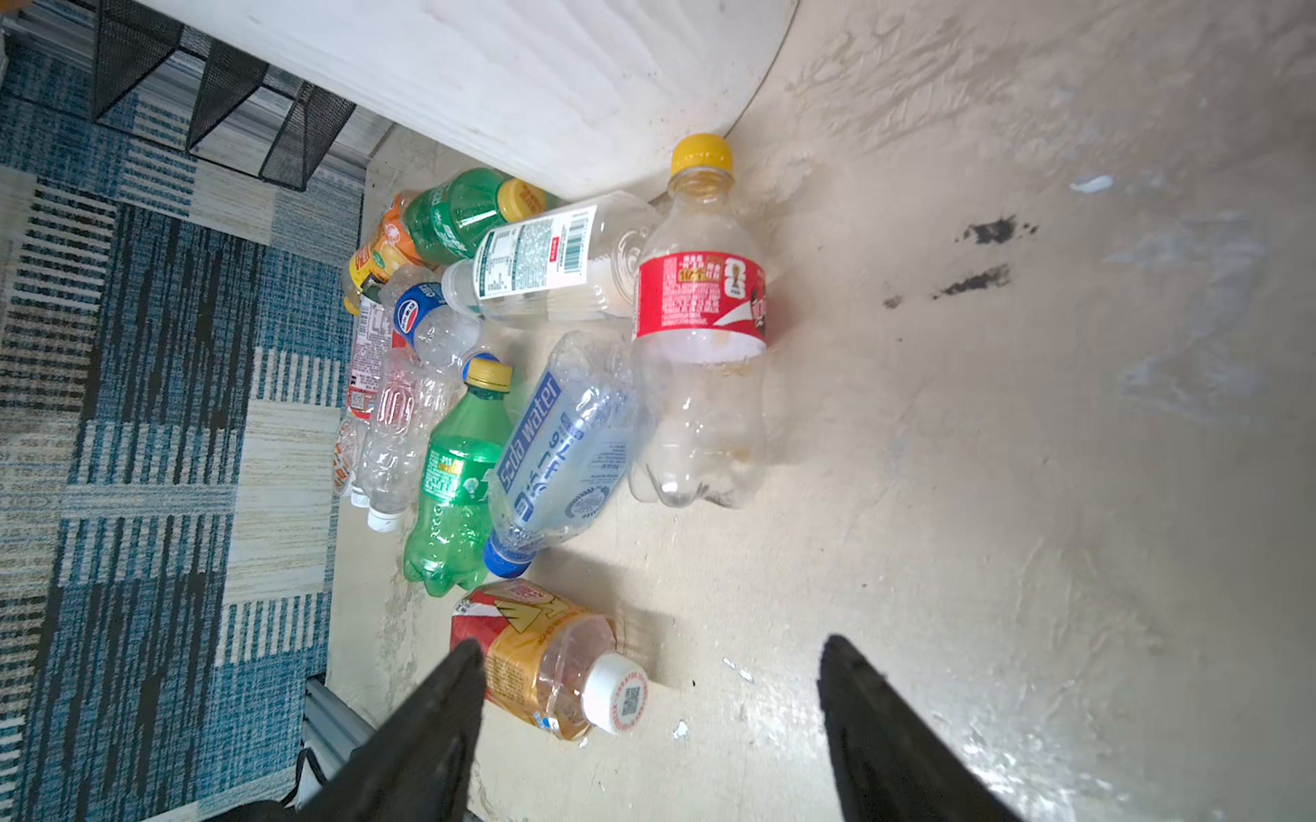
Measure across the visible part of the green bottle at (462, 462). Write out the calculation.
Real size ~ 15.9 cm
Edges: (439, 596), (481, 359)
Apparent size = sqrt((481 - 439)**2 + (596 - 359)**2) = 241 px
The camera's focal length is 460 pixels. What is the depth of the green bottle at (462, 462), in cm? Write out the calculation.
Depth = focal length * real size / apparent size = 460 * 15.9 / 241 = 30.3 cm
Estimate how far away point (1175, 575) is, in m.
0.13
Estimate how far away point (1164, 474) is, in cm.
13.6
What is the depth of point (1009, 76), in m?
0.17
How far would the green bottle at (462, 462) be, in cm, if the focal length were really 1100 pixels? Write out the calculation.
Depth = focal length * real size / apparent size = 1100 * 15.9 / 241 = 72.6 cm
